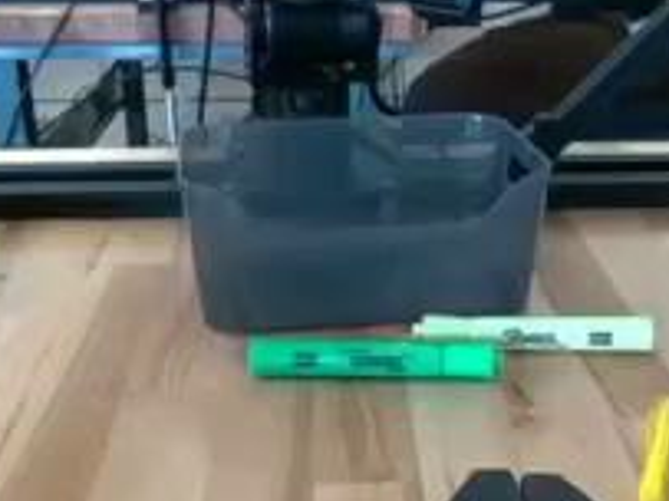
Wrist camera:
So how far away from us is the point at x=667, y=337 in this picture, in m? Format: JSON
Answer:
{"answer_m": 0.550}
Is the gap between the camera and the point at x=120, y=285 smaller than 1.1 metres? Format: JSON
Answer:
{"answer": true}
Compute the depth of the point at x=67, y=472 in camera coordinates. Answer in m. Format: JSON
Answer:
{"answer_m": 0.441}
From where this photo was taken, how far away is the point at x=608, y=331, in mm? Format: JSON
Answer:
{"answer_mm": 531}
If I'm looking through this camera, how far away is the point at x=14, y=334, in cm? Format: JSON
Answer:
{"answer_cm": 57.7}
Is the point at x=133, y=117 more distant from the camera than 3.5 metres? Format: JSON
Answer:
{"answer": false}
